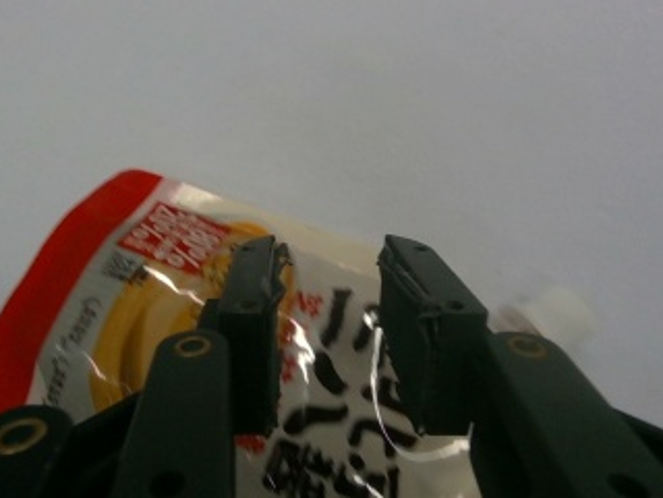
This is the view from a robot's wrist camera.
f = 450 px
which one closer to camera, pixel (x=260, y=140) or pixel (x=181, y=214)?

It looks like pixel (x=181, y=214) is nearer.

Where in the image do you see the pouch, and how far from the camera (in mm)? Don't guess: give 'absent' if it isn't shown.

(x=164, y=301), 128 millimetres

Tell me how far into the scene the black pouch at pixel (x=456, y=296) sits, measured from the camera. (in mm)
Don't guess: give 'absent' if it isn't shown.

absent

